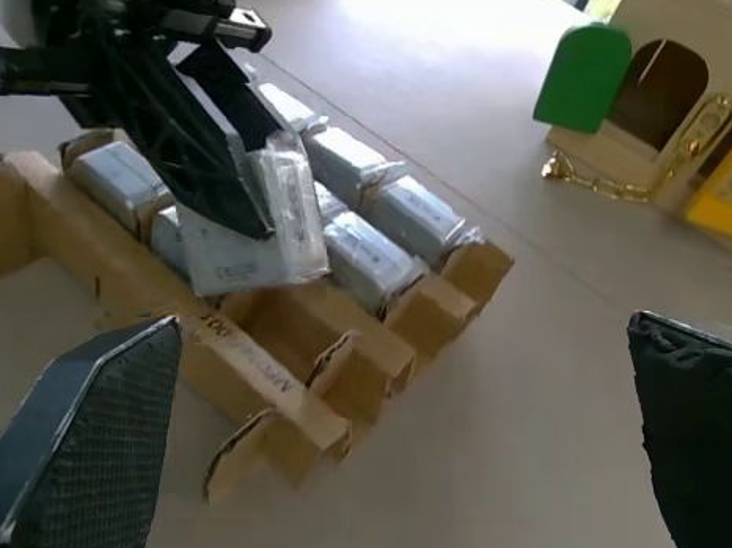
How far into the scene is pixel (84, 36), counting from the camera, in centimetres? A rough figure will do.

19 cm.

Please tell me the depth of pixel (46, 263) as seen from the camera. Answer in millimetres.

286 mm.

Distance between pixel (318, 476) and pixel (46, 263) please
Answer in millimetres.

162 mm.

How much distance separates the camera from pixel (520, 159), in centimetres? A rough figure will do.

45 cm.

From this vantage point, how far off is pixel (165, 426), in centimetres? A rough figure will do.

9 cm.

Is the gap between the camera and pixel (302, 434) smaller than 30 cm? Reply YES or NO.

YES.

